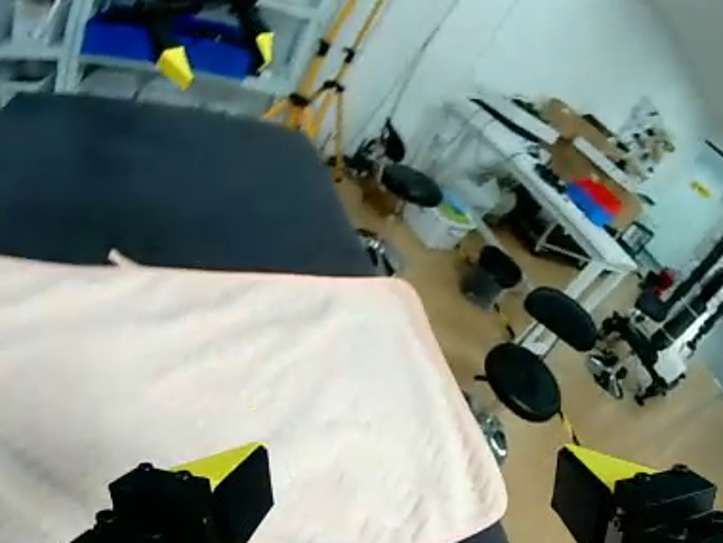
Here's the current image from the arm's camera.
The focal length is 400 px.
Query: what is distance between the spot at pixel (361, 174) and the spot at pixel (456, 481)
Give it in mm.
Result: 2274 millimetres
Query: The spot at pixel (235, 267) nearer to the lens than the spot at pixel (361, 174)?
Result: yes
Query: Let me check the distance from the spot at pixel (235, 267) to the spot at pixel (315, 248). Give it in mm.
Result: 132 millimetres
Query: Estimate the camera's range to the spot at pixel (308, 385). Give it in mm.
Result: 383 millimetres
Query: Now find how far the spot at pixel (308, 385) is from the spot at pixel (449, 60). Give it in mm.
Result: 2359 millimetres
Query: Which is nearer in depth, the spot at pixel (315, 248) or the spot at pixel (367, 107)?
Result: the spot at pixel (315, 248)
